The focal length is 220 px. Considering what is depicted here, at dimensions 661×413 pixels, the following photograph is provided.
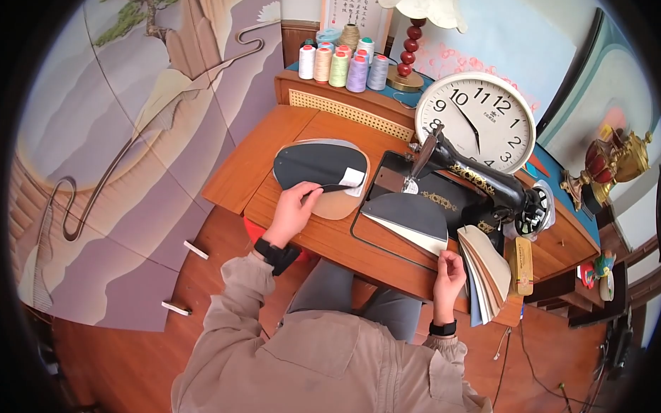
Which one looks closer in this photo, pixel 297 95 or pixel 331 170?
pixel 331 170

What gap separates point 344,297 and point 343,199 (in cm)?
34.7

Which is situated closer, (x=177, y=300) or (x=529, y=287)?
(x=529, y=287)

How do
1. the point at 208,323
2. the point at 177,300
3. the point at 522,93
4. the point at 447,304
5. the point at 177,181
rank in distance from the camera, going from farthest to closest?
the point at 177,300 → the point at 177,181 → the point at 522,93 → the point at 447,304 → the point at 208,323

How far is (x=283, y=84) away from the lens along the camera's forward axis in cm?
63.8

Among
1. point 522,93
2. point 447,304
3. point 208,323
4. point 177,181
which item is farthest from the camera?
point 177,181

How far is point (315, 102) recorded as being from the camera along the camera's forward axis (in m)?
0.656

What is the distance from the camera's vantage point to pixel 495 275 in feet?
1.255

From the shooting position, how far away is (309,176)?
0.501 m

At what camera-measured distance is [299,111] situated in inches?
26.41

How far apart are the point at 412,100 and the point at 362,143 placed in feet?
0.691

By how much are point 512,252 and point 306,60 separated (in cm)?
79.1

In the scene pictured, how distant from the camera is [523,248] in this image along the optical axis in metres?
0.410

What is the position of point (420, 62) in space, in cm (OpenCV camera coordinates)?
(32.1, -53.2, 62.6)

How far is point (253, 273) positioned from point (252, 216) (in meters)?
0.163

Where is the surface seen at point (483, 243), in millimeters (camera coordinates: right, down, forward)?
(363, 85, 423)

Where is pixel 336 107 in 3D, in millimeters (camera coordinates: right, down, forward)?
(17, -313, 642)

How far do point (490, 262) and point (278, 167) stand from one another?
557 mm

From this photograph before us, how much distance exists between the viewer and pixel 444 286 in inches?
14.42

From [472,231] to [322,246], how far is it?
0.352 m

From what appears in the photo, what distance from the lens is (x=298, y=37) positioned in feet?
2.664

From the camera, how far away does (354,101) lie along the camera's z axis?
0.591 meters

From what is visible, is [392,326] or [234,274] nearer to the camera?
[234,274]
